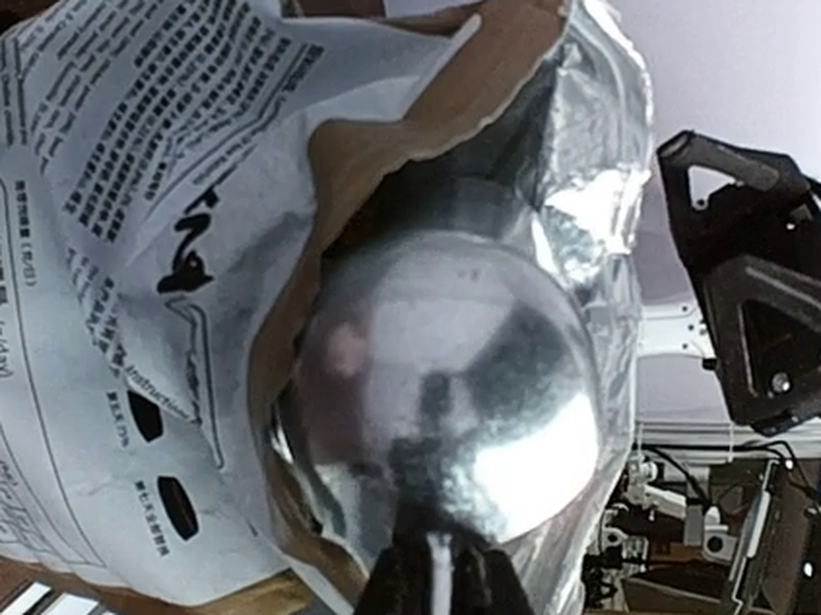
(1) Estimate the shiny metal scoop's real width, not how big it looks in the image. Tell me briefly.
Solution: 0.052 metres wide.
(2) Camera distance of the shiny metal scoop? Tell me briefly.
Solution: Its depth is about 0.088 metres.
